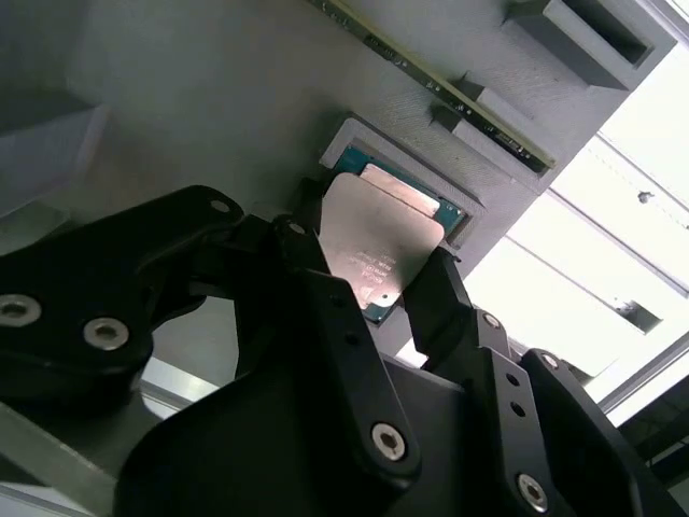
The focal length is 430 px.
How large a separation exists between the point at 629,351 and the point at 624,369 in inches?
0.43

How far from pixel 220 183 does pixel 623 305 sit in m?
0.177

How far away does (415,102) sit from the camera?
13.9 centimetres

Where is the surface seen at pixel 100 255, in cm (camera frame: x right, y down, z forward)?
(-4.3, 0.0, 7.6)

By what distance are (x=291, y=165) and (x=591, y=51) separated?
0.095m

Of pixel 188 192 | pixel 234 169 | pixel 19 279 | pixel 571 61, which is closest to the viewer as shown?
pixel 19 279

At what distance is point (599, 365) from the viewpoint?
7.84 inches

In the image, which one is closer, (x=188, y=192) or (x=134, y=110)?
(x=188, y=192)

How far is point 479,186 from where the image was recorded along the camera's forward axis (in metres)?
0.151

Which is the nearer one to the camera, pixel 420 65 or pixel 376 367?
pixel 376 367

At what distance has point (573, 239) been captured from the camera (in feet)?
0.558

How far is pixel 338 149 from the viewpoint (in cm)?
13.4

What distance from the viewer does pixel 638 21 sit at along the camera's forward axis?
0.110 meters

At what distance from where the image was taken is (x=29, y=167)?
0.119 meters

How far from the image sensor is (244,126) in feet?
0.468

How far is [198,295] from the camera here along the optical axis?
102 mm

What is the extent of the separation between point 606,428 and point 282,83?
129 millimetres

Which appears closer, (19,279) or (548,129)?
(19,279)

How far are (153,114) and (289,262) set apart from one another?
3.24 inches

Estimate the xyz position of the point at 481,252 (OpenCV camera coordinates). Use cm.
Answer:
(5.4, -0.1, 16.4)

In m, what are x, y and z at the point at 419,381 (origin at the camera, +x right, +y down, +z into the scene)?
(0.016, 0.026, 0.087)

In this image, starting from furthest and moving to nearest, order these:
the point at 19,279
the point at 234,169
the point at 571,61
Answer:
the point at 234,169 → the point at 571,61 → the point at 19,279

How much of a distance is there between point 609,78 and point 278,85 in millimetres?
97
